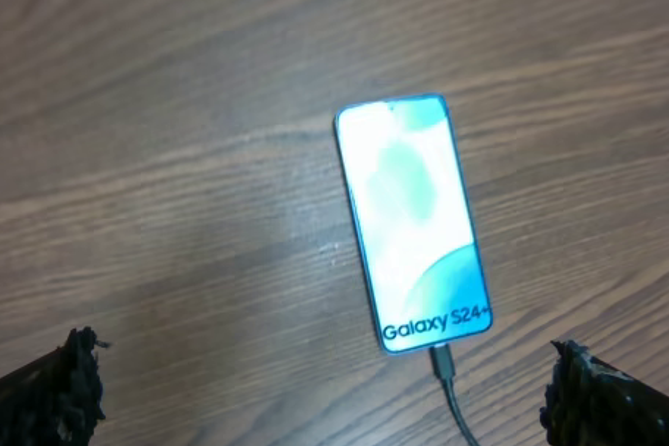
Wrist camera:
At its longest, the phone measures roughly 15.7cm.
The phone is roughly 7.5cm across.
Seen from the camera, the phone lies at a depth of 30.5cm.
